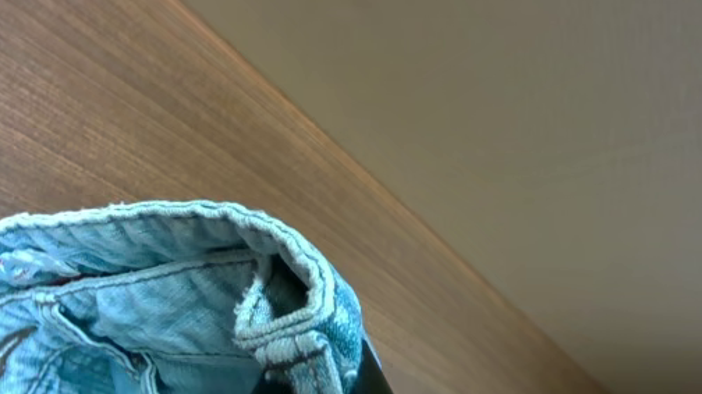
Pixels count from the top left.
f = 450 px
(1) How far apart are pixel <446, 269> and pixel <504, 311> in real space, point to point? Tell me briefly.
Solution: Just about 142 millimeters.
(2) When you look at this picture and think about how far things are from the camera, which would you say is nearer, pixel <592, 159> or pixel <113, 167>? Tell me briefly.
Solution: pixel <113, 167>
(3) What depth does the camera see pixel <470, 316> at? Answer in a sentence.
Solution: Pixel <470, 316> sits about 545 millimeters away.
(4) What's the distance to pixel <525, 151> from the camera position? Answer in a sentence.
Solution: Its depth is about 416 millimeters.
